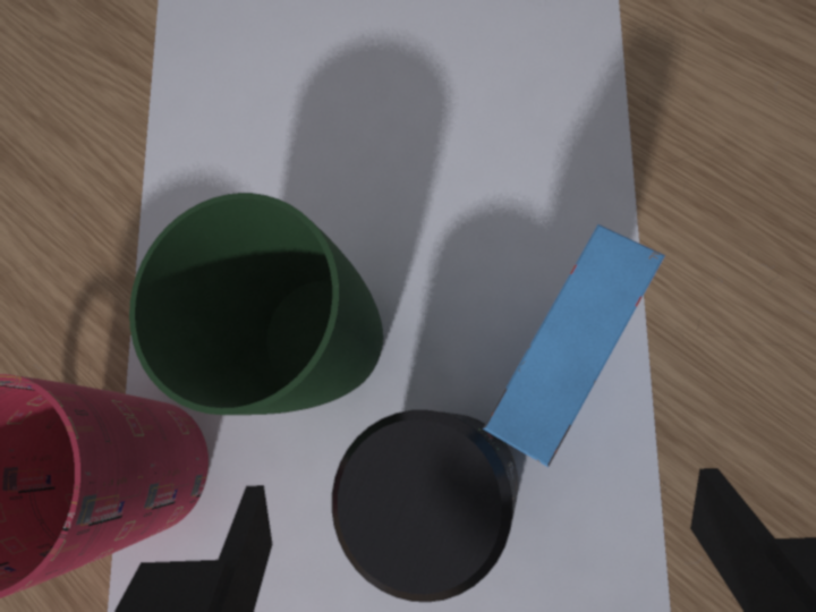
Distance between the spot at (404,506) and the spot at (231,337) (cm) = 16
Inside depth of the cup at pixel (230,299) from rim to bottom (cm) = 12
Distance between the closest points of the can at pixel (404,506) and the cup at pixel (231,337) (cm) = 3
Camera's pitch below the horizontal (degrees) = 74
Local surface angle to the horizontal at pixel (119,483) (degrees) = 87
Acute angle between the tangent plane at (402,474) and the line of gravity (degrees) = 90
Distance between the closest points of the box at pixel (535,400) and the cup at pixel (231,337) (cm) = 7
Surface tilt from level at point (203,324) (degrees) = 86
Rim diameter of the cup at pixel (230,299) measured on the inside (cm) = 9
